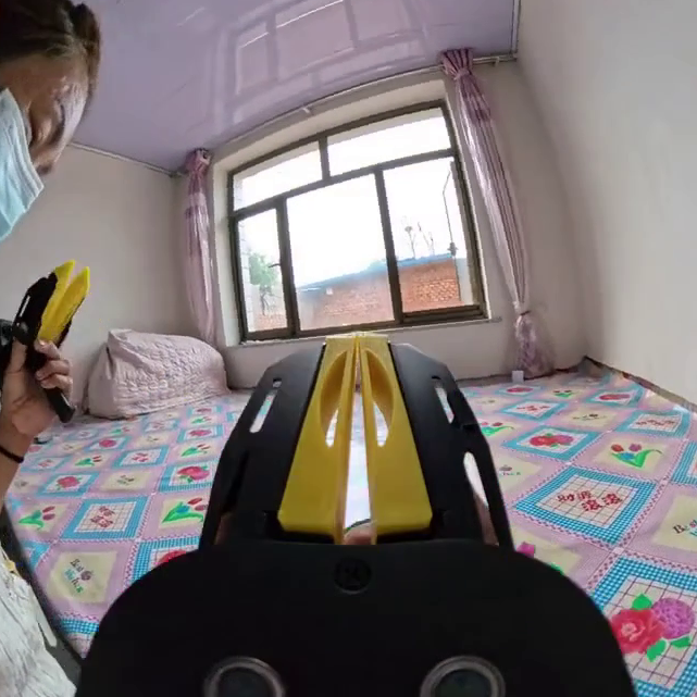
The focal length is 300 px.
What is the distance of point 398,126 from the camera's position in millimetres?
2362

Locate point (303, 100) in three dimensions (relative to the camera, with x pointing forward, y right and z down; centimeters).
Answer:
(224.8, -43.4, -228.0)

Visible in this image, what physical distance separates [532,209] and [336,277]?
171.8cm

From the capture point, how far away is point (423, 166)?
231.9cm

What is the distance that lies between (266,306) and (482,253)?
2.054 m

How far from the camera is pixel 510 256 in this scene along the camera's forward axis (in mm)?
1806

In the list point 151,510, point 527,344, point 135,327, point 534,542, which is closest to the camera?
point 534,542

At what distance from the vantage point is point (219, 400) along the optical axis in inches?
93.25

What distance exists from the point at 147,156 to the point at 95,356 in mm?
2146

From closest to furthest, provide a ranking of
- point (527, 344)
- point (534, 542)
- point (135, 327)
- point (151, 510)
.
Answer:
point (534, 542), point (151, 510), point (527, 344), point (135, 327)

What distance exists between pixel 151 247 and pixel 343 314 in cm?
212.9

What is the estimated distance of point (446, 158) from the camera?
87.72 inches

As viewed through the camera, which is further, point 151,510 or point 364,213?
point 364,213

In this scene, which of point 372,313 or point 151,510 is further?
point 372,313

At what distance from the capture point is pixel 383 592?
0.142 feet

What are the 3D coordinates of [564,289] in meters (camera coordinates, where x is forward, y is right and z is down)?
(1.772, 1.504, -0.406)

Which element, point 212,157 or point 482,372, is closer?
point 482,372

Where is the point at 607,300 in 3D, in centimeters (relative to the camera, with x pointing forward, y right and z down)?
(145.6, 159.9, -29.2)

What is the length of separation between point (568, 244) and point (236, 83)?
2854 millimetres

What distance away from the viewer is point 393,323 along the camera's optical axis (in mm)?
2496

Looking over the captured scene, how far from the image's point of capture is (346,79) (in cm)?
203.2

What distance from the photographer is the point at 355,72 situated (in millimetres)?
1942

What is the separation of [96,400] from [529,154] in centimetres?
373.7
